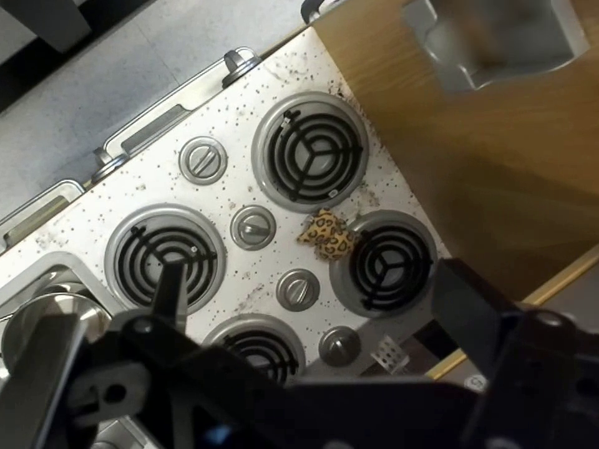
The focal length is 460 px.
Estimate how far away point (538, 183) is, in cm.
35.7
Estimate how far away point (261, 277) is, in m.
0.538
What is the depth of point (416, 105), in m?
0.419
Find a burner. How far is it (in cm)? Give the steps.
Location: (311, 139)
Opposite edges: (253, 166), (366, 136)
Size in the image = √((366 - 253)² + (166 - 136)²) = 117 px
Physical size ≈ 13.1 cm
Depth = focal length × physical size / size in the image = 460 × 13.1 / 117 = 51.5 cm
